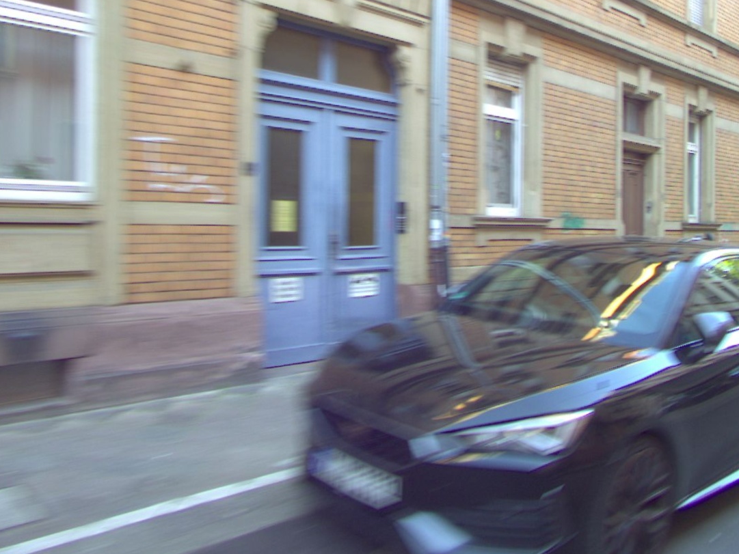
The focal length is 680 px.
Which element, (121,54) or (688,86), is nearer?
(121,54)

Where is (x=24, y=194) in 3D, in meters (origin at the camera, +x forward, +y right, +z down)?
(5.03, -2.62, -0.60)

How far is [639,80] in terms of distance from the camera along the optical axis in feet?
36.2

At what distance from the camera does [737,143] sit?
1395cm

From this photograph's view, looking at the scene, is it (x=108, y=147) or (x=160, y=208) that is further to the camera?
(x=160, y=208)

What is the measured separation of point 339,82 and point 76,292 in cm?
343

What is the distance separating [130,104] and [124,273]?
4.29ft

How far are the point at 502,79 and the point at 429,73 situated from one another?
65.4 inches

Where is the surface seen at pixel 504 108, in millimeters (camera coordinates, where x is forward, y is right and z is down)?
(9017, 1806, -2177)

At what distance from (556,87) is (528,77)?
0.50 meters

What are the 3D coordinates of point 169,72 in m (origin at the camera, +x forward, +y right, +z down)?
(5.54, -1.68, -1.66)

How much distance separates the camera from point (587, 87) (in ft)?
32.7

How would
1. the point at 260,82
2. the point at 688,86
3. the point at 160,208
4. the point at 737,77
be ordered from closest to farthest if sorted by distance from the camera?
1. the point at 160,208
2. the point at 260,82
3. the point at 688,86
4. the point at 737,77

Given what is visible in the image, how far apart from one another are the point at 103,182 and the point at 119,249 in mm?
527

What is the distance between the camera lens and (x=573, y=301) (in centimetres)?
527

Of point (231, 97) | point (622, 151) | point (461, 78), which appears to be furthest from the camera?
point (622, 151)

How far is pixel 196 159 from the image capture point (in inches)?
227

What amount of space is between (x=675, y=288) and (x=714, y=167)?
10.9 m

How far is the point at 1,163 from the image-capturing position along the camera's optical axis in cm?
508

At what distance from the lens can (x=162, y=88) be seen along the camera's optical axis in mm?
5504

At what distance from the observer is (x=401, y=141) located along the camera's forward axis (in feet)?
25.2

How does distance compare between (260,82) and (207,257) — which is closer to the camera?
(207,257)

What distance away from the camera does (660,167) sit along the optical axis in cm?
1174
